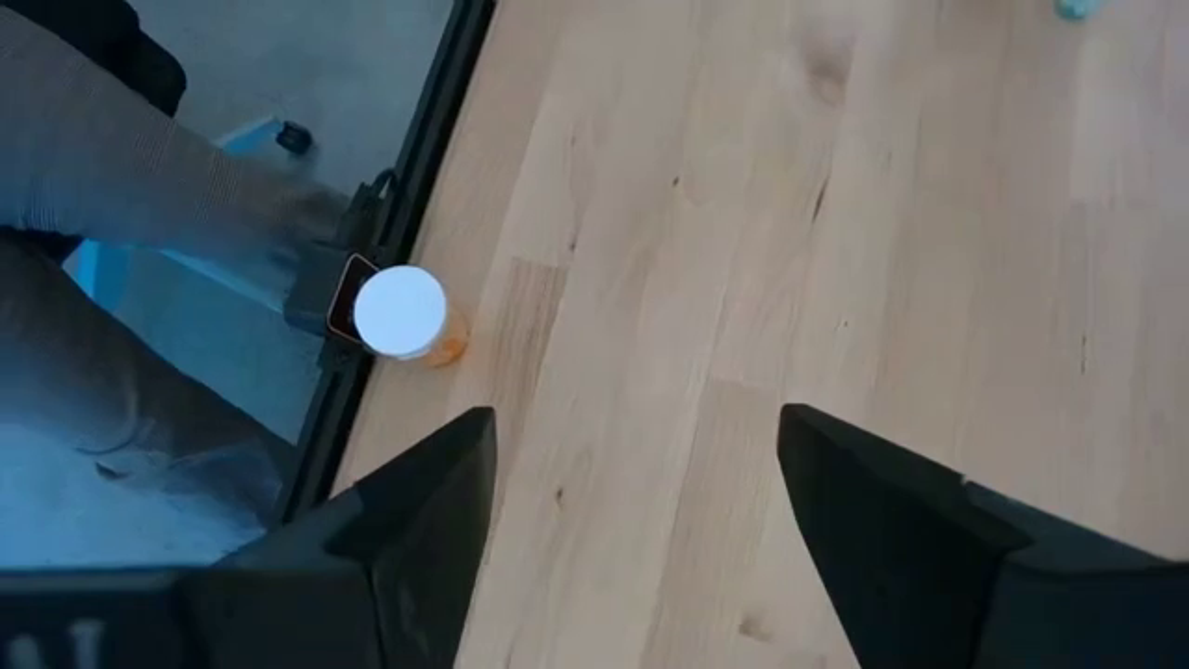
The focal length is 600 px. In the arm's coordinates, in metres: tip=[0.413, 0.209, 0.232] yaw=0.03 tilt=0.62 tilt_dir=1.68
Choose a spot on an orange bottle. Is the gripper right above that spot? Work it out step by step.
Orange bottle: pixel (405, 316)
Going straight down, the gripper lands at: (636, 466)
Error right in the picture ≈ -0.112 m
Error up in the picture ≈ 0.069 m
Picture right, in the arm's axes = (cos(yaw), sin(yaw)) = (cos(0.03), sin(0.03)) = (1.000, 0.030)
Picture up, in the arm's axes = (-sin(yaw), cos(yaw)) = (-0.030, 1.000)
Move = error right × picture right + error up × picture up = -0.112 × (1.000, 0.030) + 0.069 × (-0.030, 1.000) = (-0.114, 0.066) m
New position = tip + move = (0.413, 0.209) + (-0.114, 0.066) = (0.299, 0.275) m
Distance to move = √((-0.114)² + 0.066²) = 0.132 m
Lined up (within 0.02 m)? 0.132 ≥ 0.02, so no
